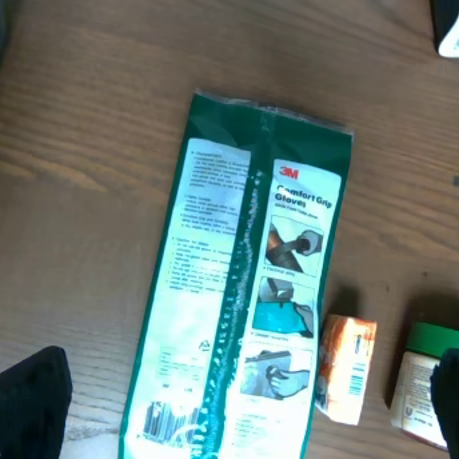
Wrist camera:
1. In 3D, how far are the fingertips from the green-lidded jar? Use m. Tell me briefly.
It's 0.300 metres.
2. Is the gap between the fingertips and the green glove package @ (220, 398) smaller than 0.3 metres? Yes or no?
Yes.
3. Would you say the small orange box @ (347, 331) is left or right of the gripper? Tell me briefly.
Looks like right.
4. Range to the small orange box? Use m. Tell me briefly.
Somewhere near 0.323 metres.
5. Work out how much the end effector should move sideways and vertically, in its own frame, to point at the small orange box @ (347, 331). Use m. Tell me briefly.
Go 0.074 metres to the right and 0.145 metres down.
